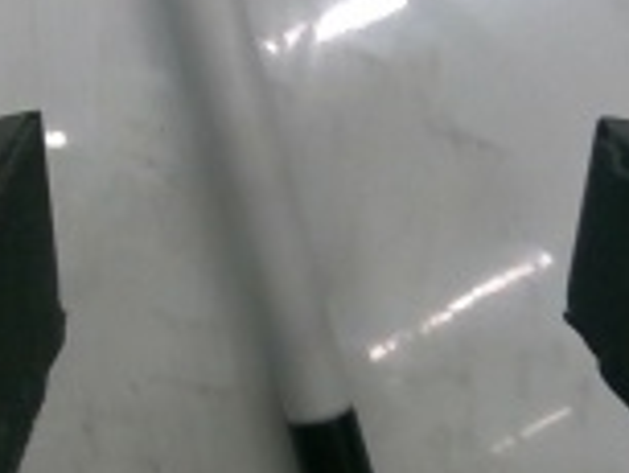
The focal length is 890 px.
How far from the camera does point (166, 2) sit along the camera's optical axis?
0.418 ft

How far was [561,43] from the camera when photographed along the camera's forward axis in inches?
5.73

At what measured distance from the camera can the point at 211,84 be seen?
4.96 inches

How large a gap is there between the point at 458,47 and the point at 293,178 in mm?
34

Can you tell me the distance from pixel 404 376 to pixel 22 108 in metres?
0.068

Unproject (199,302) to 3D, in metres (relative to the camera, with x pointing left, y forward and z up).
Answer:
(0.017, 0.128, -0.010)

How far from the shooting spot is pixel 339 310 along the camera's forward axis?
0.440ft

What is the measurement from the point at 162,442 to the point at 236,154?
0.043m

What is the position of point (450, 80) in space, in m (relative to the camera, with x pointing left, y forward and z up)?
(-0.021, 0.140, 0.024)

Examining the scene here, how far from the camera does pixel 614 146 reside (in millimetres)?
104

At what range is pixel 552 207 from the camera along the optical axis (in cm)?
14.4

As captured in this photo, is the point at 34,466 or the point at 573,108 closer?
the point at 34,466

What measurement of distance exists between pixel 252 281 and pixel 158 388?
0.020 metres

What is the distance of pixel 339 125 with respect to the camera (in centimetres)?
13.4

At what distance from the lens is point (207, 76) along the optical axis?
12.6 centimetres

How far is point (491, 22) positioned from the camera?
14.2 centimetres

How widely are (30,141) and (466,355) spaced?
2.92 inches

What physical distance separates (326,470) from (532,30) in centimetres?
7.6

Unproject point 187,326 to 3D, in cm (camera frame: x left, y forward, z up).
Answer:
(1.8, 12.7, -1.3)
